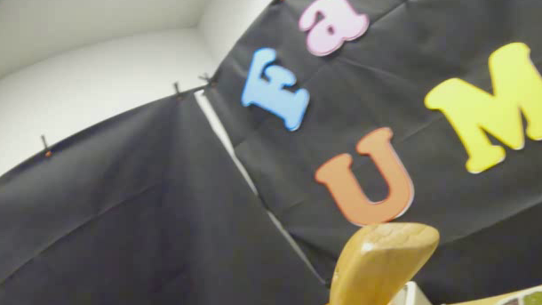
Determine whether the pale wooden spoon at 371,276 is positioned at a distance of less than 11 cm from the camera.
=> yes
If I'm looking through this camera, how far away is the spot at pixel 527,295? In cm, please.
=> I'd estimate 40.0 cm.
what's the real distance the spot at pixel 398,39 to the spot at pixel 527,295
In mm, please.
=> About 894 mm, straight-line.
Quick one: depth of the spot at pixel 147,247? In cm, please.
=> Estimated at 116.2 cm.
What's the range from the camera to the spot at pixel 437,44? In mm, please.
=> The spot at pixel 437,44 sits about 646 mm away.
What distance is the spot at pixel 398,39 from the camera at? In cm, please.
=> Around 72.3 cm.
